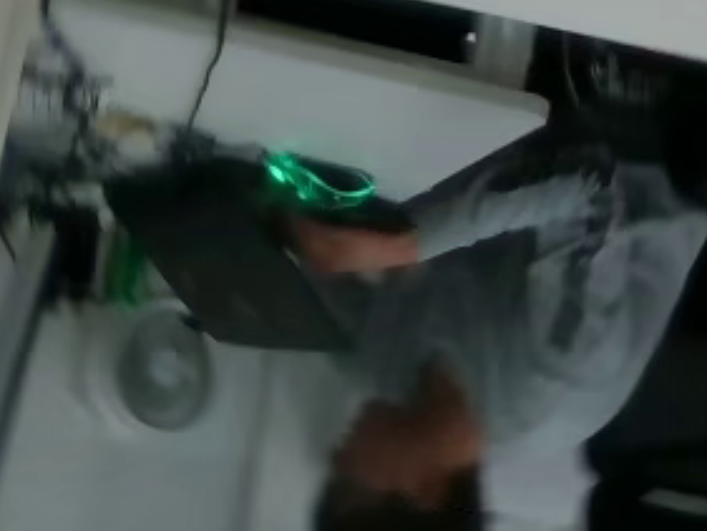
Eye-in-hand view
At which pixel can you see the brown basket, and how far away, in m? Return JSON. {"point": null, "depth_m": null}
Checking: how far is the seated person at (504, 368) from my camera right now? I need it in m. A rough figure will do. Return JSON. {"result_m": 2.6}
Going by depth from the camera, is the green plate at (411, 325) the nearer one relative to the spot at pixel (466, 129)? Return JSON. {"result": null}
